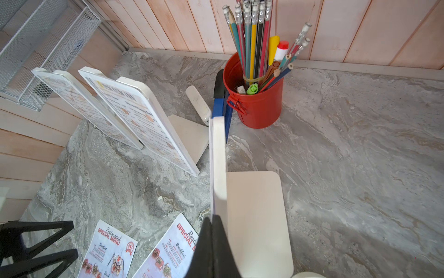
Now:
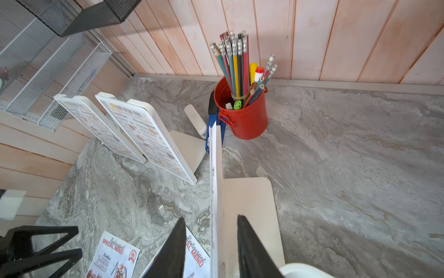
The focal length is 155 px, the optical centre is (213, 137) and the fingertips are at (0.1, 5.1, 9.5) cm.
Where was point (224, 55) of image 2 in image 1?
[240, 22]
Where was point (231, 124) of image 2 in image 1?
[241, 111]
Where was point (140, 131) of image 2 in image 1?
[134, 116]
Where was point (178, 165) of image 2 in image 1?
[179, 155]
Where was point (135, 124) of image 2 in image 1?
[128, 108]
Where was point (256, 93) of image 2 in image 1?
[281, 74]
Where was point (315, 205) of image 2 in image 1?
[333, 206]
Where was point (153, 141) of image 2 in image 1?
[151, 128]
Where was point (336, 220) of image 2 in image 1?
[356, 224]
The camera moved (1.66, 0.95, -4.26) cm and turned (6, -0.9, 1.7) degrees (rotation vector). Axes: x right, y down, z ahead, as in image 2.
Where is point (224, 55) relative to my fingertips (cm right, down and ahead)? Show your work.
In image 1: (240, 22)
Lens distortion: small
Corrected for the turn = (240, 22) rotated by (-6, 0.9, -1.7) degrees = (238, 44)
Parallax in x = 238 - 224 = 14 px
Pixels from centre = 238 - 213 = 25 px
Depth = (focal length * move right - pixels from centre * move ahead) / parallax = (155 * 1.66 - 25 * (-4.26)) / 14 = (257.3 - (-106.5)) / 14 = 363.8 / 14 = 26.0 cm
Right of the camera: about 1.9 cm
Down from the camera: about -12.8 cm
From the fingertips = (right, down, depth) - fingertips = (1.9, -12.8, 26.0) - (0.1, 5.1, 9.5) = (1.8, -17.9, 16.5) cm
Between the fingers? no
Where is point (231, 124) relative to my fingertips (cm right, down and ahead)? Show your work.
In image 1: (241, 111)
Lens distortion: small
Corrected for the turn = (241, 111) rotated by (-6, 0.9, -1.7) degrees = (243, 127)
Parallax in x = 243 - 231 = 12 px
Pixels from centre = 243 - 213 = 30 px
Depth = (focal length * move right - pixels from centre * move ahead) / parallax = (155 * 1.66 - 30 * (-4.26)) / 12 = (257.3 - (-127.8)) / 12 = 385.1 / 12 = 32.1 cm
Right of the camera: about 3.8 cm
Down from the camera: about -2.4 cm
From the fingertips = (right, down, depth) - fingertips = (3.8, -2.4, 32.1) - (0.1, 5.1, 9.5) = (3.7, -7.5, 22.6) cm
Between the fingers? no
